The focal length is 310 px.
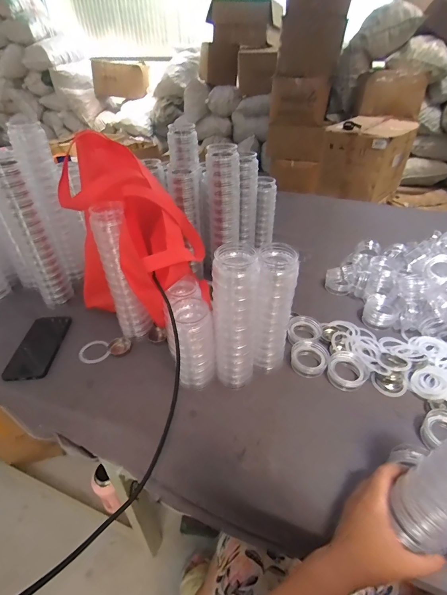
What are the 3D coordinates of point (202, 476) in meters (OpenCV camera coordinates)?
(-0.031, 0.262, 0.448)

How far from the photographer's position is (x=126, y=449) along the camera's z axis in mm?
487

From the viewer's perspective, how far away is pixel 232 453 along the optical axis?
458 mm

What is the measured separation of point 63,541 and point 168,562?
0.323 metres

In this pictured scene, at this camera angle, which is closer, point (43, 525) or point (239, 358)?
point (239, 358)

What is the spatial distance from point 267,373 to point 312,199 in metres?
0.989

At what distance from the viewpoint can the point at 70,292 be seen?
2.468 ft

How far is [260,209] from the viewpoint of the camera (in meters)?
0.813

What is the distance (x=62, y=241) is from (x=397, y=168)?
222.3 cm

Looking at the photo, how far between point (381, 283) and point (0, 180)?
2.771 ft

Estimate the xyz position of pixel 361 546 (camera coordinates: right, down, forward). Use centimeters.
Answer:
(14.4, 26.1, 32.0)

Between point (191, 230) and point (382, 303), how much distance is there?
45.5 cm

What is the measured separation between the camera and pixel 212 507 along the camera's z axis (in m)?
0.451

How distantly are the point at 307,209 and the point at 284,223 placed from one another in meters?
0.124

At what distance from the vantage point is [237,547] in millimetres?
507

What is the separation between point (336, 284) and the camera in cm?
76.3

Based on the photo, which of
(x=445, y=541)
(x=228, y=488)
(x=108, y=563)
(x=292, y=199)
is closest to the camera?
(x=445, y=541)

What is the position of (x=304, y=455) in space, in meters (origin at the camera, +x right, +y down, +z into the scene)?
(0.123, 0.239, 0.462)

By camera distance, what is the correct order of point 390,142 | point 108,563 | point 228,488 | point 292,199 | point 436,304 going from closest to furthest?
point 228,488 < point 436,304 < point 108,563 < point 292,199 < point 390,142

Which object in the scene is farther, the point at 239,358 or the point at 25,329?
the point at 25,329

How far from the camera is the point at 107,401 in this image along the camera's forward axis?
0.525m

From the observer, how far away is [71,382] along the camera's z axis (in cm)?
55.6

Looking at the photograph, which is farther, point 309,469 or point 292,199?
point 292,199
